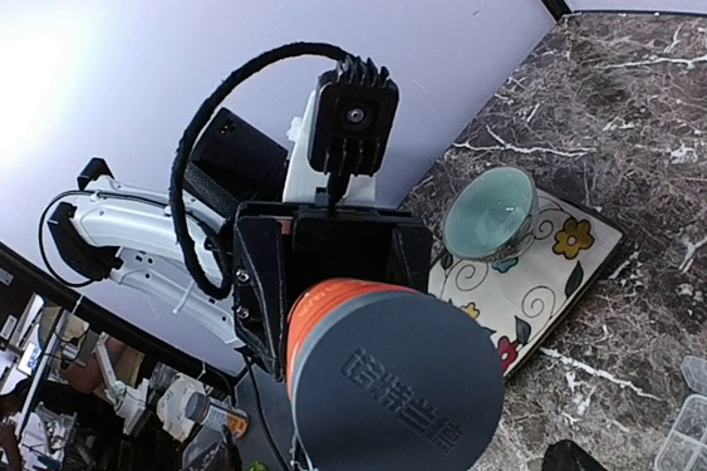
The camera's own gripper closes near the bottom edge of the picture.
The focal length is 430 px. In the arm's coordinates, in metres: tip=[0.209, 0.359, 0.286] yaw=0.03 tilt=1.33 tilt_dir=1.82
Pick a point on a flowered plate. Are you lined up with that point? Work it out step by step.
Flowered plate: at (518, 298)
Where the gripper would land if lowered vertically: (391, 468)
Error right in the image ≈ -0.063 m (measured in the arm's xy plane; from this camera angle, the point appears right of the landing spot)
Error up in the image ≈ 0.248 m
Image right, in the arm's axes = (cos(yaw), sin(yaw)) = (cos(0.03), sin(0.03)) = (1.000, 0.030)
Image up, in the arm's axes = (-sin(yaw), cos(yaw)) = (-0.030, 1.000)
Move = error right × image right + error up × image up = -0.063 × (1.000, 0.030) + 0.248 × (-0.030, 1.000) = (-0.070, 0.246) m
Goal = tip + move = (0.209, 0.359) + (-0.070, 0.246) = (0.139, 0.605) m
Distance to move = √((-0.070)² + 0.246²) = 0.256 m
Lined up (within 0.02 m)? 0.256 ≥ 0.02, so no
